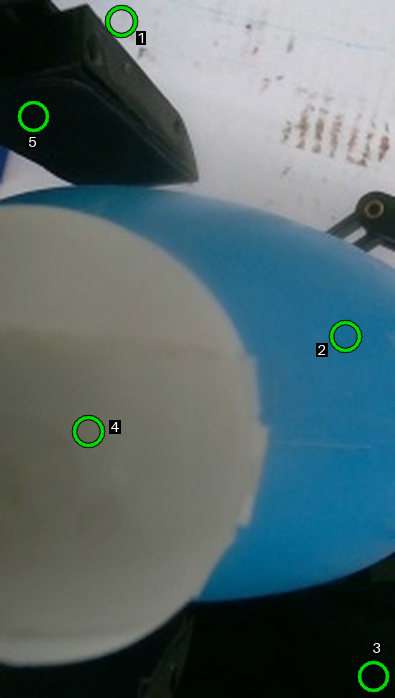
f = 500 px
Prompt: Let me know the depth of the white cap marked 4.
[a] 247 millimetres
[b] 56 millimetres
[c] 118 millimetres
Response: b

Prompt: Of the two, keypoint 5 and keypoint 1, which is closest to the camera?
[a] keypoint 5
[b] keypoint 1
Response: a

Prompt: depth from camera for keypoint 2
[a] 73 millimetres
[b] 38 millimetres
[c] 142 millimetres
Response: a

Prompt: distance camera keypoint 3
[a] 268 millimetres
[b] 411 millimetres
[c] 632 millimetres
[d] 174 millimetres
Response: b

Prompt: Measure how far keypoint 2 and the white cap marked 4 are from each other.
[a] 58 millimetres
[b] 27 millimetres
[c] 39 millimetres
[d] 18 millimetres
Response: c

